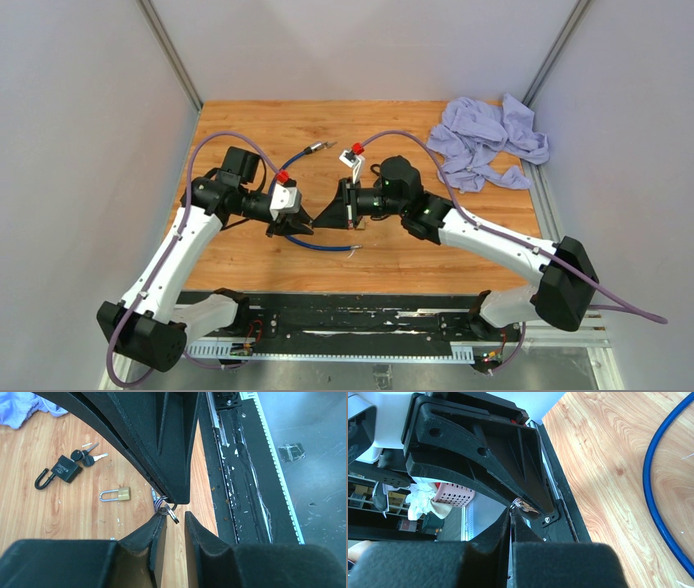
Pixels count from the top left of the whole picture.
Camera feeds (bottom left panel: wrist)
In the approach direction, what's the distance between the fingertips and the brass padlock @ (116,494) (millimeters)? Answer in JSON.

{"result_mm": 172}

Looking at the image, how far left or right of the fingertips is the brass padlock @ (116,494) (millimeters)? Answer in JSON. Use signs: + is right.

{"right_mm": -139}

